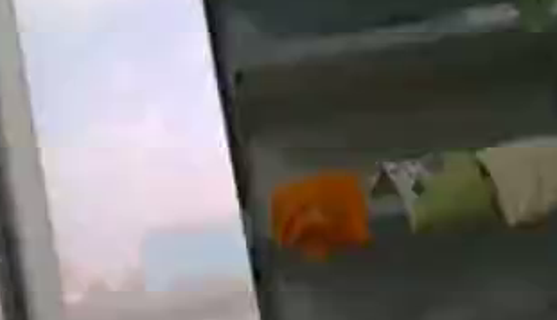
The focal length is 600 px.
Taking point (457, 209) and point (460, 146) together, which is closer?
point (457, 209)

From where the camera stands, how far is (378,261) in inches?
58.78

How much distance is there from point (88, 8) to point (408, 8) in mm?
907

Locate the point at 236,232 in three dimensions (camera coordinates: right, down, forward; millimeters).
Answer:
(-116, 208, 1668)

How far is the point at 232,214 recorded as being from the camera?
5.508 feet

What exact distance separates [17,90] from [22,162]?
0.205m

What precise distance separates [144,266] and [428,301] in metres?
0.790

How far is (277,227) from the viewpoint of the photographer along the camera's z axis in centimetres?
113.5

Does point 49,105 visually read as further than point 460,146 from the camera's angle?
Yes

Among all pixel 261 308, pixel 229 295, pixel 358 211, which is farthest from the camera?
pixel 229 295

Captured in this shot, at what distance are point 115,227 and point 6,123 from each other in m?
0.428

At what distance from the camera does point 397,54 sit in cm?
129.9

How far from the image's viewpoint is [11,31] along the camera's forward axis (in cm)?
178.4

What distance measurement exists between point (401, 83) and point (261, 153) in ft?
1.352

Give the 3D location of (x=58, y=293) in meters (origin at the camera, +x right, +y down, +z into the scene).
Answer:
(-0.617, 0.380, 1.681)

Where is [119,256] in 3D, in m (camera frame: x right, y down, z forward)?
(-0.446, 0.275, 1.687)

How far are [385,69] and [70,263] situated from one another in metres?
1.016

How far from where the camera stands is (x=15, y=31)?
1.784 metres

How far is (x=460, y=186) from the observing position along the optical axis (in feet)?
3.792

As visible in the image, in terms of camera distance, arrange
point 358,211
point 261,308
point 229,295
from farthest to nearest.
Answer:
point 229,295, point 261,308, point 358,211

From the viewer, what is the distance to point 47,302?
1.679 m

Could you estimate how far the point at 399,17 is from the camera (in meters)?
1.620

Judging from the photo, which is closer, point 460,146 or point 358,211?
point 358,211
